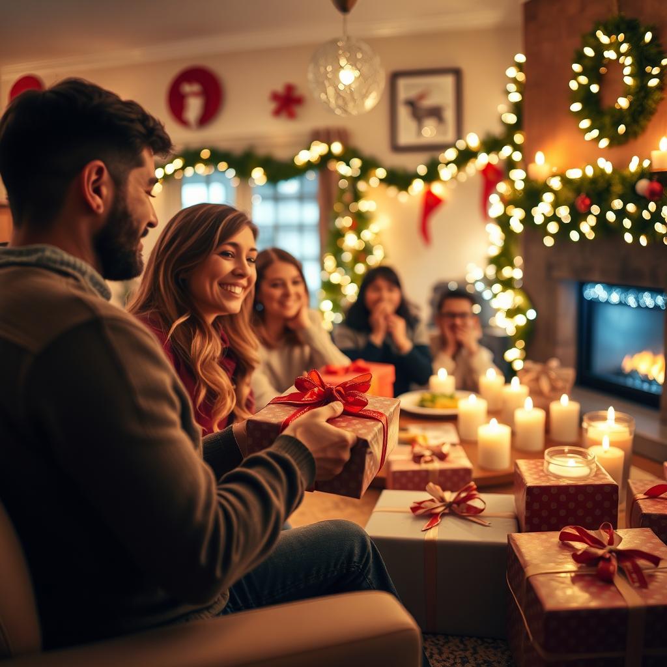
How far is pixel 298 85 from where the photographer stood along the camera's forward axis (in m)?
5.38

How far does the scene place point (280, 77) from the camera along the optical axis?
5.41 metres

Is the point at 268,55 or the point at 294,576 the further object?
the point at 268,55

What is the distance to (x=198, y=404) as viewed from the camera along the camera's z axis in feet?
5.58

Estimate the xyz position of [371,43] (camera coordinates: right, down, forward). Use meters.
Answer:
(0.29, -2.22, 5.13)

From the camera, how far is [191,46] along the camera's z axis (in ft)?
18.0

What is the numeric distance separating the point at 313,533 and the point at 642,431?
2249 millimetres

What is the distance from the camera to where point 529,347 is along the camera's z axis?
14.1ft

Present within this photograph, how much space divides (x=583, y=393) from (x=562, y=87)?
5.66 ft

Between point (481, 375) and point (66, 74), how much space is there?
503 cm

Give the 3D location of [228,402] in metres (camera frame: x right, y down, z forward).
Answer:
(-0.28, 0.18, 1.78)

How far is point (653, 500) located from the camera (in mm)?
1529

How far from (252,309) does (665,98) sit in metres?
2.01

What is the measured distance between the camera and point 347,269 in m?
5.26

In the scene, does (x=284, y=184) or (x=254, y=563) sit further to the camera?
(x=284, y=184)

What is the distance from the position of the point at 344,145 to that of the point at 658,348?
2866 mm

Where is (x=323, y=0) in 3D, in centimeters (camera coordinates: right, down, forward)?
(-7, -224, 450)

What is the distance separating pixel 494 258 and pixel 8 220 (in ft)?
11.5

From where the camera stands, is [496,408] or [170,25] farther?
[170,25]

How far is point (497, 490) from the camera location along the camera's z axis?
2156 millimetres

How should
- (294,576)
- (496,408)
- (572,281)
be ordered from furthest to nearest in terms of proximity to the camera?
(572,281) > (496,408) > (294,576)

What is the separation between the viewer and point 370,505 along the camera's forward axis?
7.55ft

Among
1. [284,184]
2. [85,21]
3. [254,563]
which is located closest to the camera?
[254,563]
